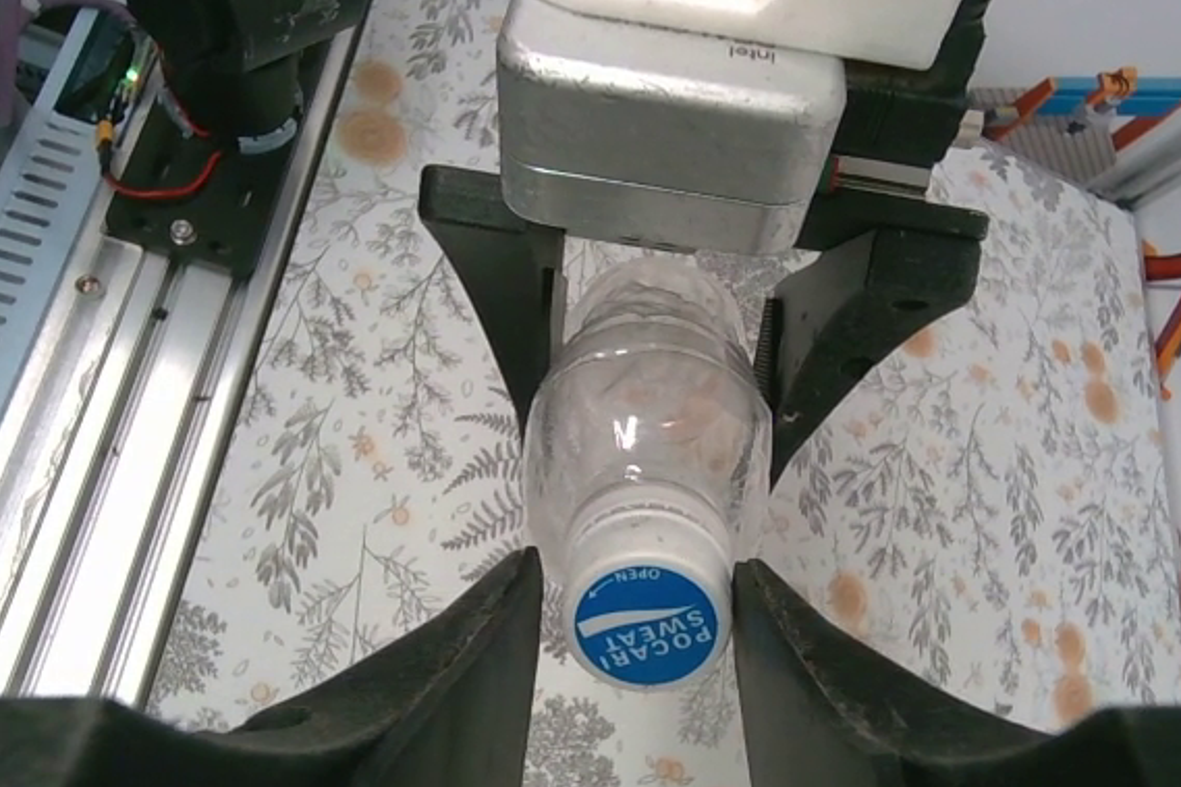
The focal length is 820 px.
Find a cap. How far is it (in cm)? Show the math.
Pixel: (646, 613)
Edges: (646, 484), (646, 690)
Apparent size = 690 - 484 = 206 px
True size: about 3.6 cm
Distance = focal length * true size / apparent size = 820 * 3.6 / 206 = 14.3 cm
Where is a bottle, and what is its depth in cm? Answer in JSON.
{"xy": [646, 443], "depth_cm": 16.0}
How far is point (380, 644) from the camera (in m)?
0.406
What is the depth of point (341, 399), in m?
0.434
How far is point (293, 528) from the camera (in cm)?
40.5
